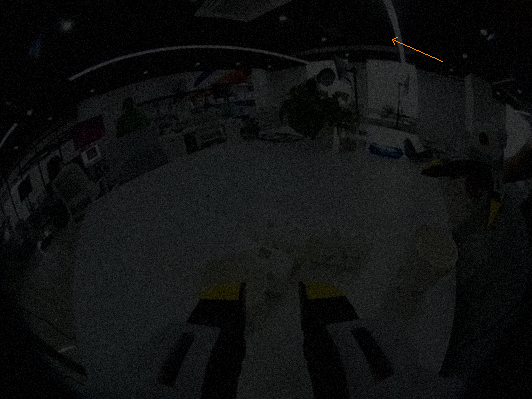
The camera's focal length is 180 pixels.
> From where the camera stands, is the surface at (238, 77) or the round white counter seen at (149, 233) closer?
The round white counter seen at (149, 233)
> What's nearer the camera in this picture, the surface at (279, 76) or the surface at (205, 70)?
The surface at (205, 70)
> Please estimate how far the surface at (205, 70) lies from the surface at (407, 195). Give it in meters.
Around 6.1 m
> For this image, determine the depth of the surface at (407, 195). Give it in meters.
Around 0.4 m
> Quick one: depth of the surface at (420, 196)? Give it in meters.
Around 0.4 m
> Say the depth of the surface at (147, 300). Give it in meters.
Around 0.2 m
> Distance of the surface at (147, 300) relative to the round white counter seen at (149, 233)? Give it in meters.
Around 0.2 m
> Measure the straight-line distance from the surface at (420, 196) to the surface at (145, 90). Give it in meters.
Around 5.4 m
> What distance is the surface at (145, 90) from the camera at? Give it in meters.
Around 3.1 m
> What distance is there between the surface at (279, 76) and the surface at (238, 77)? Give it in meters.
Around 1.6 m
